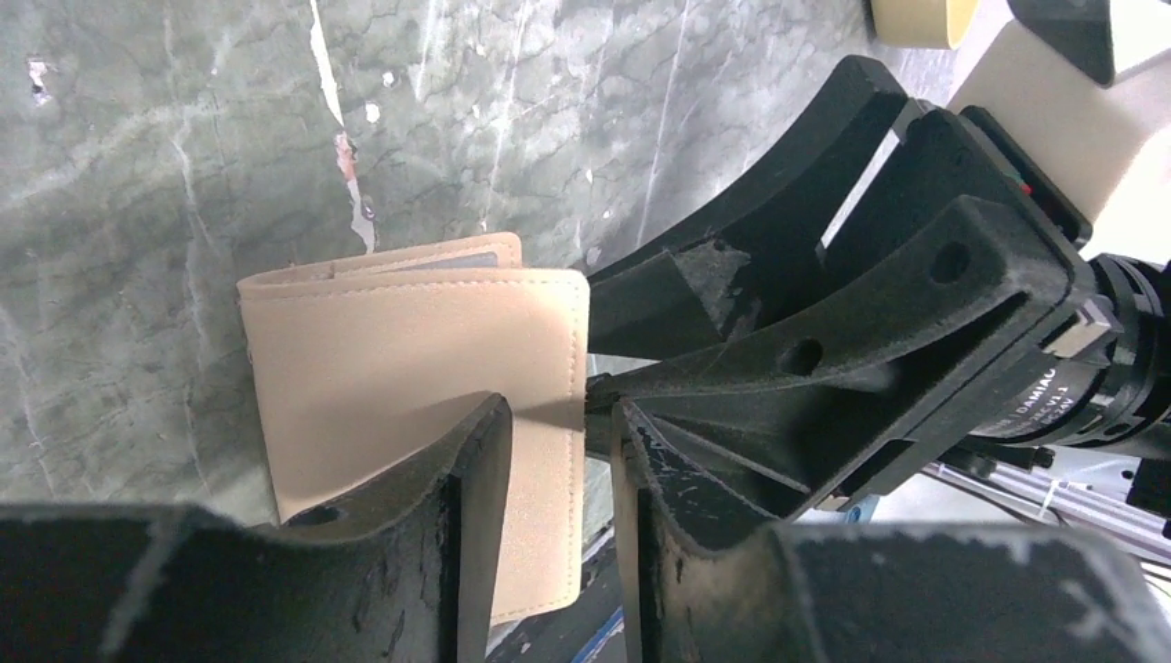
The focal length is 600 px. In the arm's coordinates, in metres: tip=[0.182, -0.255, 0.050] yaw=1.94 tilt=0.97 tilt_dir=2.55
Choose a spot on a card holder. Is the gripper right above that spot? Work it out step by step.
Card holder: pixel (397, 332)
Spot straight below the gripper: (559, 405)
Offset right in the image ≈ -0.030 m
Offset up in the image ≈ 0.023 m
Image right, in the arm's axes = (cos(yaw), sin(yaw)) = (cos(1.94), sin(1.94)) = (-0.361, 0.933)
Image up, in the arm's axes = (-sin(yaw), cos(yaw)) = (-0.933, -0.361)
Move = offset right × image right + offset up × image up = -0.030 × (-0.361, 0.933) + 0.023 × (-0.933, -0.361) = (-0.011, -0.036) m
New position = tip + move = (0.182, -0.255) + (-0.011, -0.036) = (0.171, -0.291) m
Length of the move = √((-0.011)² + (-0.036)²) = 0.038 m
Lined up (within 0.02 m)? 0.038 ≥ 0.02, so no
